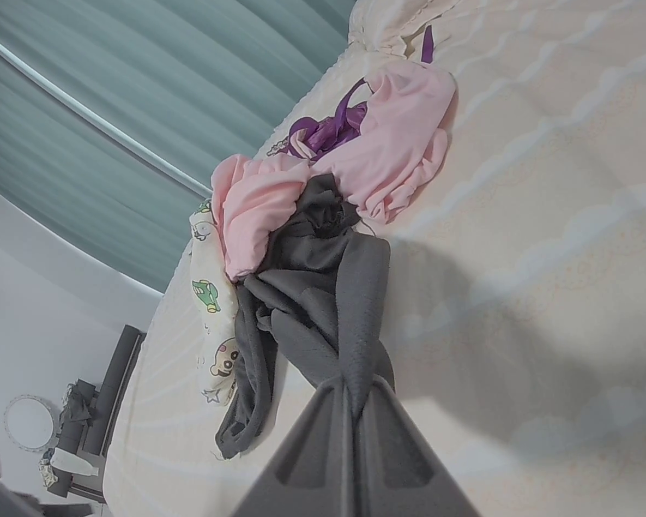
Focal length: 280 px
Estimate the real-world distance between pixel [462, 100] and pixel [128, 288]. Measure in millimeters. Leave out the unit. 3185
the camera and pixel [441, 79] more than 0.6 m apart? no
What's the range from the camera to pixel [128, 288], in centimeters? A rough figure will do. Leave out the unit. 257
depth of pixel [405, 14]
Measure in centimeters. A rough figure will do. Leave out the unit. 36
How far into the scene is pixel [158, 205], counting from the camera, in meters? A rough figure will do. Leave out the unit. 1.94
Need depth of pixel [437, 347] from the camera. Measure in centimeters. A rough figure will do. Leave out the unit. 15
